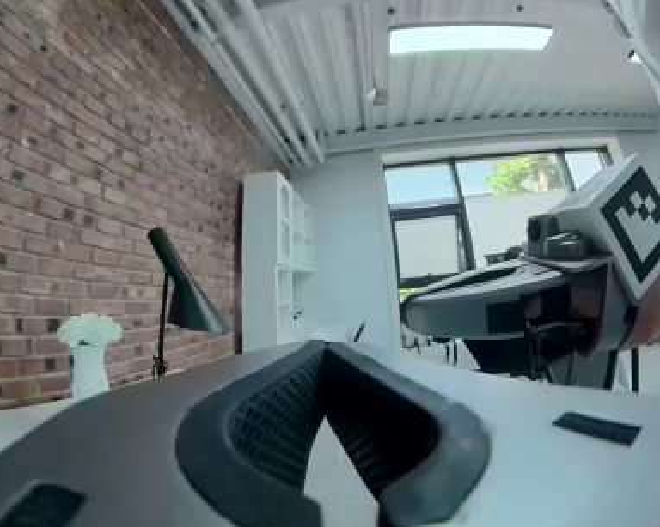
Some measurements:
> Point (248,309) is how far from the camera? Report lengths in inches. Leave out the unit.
64.8
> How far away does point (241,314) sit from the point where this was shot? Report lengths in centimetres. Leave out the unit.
177.2
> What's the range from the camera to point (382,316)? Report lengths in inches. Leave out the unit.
105.4
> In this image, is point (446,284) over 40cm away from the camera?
No
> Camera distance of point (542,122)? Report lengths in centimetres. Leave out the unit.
251.5
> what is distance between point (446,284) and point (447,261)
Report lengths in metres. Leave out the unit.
3.135
